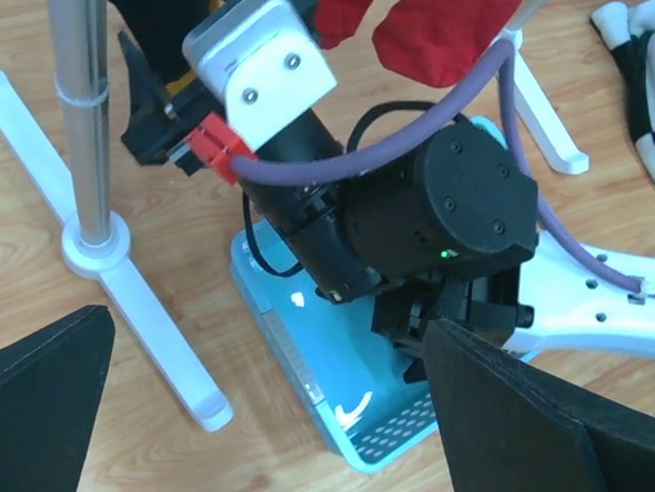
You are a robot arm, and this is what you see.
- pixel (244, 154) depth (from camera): 0.223 meters
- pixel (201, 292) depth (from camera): 0.496 meters
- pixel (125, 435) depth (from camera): 0.439 meters
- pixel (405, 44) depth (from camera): 0.407 meters
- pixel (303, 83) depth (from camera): 0.215 meters
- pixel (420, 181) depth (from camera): 0.227 meters
